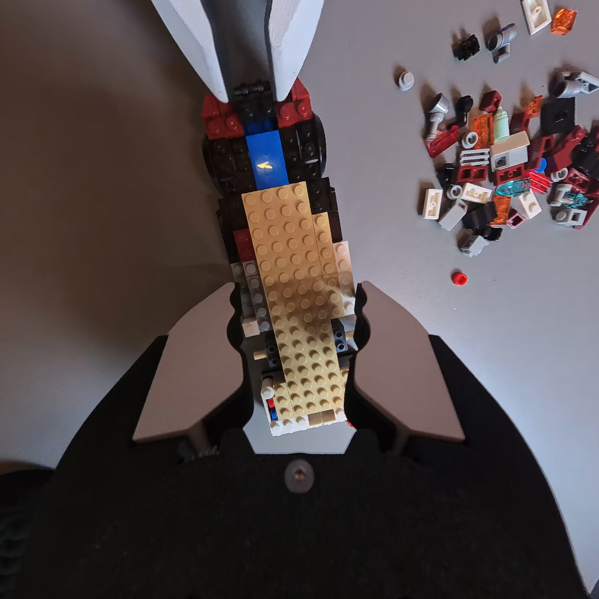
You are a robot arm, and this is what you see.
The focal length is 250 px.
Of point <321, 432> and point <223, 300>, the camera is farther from point <321, 432>.
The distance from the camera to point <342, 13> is 12.4 centimeters.
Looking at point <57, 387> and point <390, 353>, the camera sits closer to point <390, 353>.
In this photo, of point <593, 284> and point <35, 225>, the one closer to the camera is point <35, 225>.
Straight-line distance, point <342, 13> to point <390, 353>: 16.4 centimeters.
